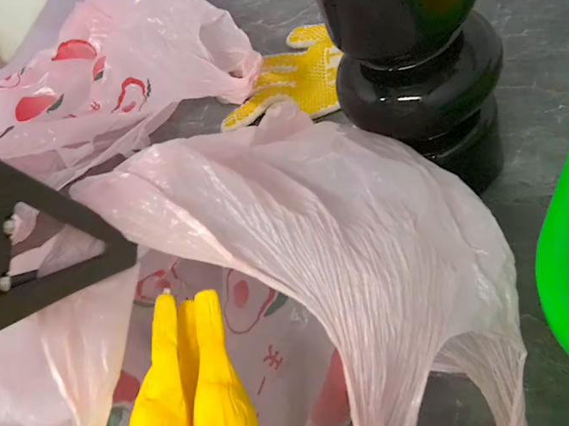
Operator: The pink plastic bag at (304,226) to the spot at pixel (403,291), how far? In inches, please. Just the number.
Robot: 1.8
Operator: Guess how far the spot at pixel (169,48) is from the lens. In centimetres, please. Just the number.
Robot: 60.6
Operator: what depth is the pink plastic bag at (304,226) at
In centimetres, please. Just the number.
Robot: 23.0
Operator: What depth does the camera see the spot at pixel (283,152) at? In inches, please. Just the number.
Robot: 10.4
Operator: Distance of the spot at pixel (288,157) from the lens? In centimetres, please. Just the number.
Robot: 26.2
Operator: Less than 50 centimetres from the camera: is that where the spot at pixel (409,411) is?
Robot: yes
